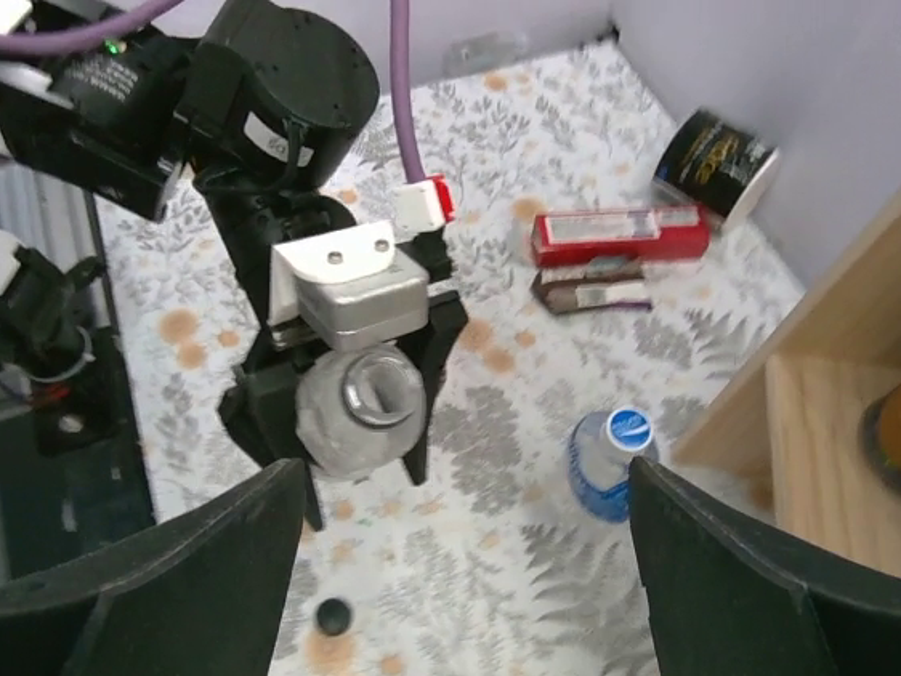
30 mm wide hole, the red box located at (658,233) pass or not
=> no
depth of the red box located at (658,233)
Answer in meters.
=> roughly 0.673 m
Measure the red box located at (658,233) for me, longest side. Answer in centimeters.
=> roughly 19.3 cm
